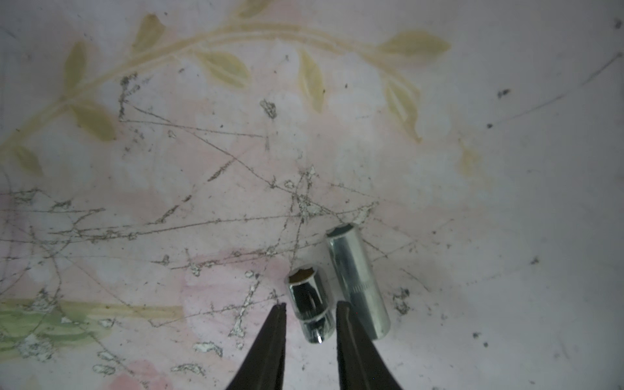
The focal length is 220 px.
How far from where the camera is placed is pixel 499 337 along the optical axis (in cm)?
10.7

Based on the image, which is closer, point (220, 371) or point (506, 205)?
point (506, 205)

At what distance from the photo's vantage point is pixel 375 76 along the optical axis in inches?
3.95

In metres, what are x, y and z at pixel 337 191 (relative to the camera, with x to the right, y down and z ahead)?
(0.014, 0.001, 0.108)

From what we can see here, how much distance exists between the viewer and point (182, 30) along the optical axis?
10.8 centimetres

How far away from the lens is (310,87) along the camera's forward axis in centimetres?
10.4

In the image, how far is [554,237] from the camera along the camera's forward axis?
9.9 centimetres

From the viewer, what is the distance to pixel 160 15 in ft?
0.355

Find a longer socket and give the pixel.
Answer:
(357,283)

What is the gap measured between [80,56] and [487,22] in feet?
0.651

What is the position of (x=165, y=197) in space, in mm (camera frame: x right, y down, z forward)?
(-78, 4, 119)

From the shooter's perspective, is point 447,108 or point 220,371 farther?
point 220,371

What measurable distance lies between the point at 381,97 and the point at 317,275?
82 mm

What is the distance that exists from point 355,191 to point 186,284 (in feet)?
0.346

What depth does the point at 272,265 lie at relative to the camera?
0.381 ft

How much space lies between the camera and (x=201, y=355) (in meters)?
0.127

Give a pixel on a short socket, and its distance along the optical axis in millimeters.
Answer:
(309, 304), 100 millimeters

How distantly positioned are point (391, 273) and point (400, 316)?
22 millimetres

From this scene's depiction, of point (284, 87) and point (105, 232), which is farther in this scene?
point (105, 232)
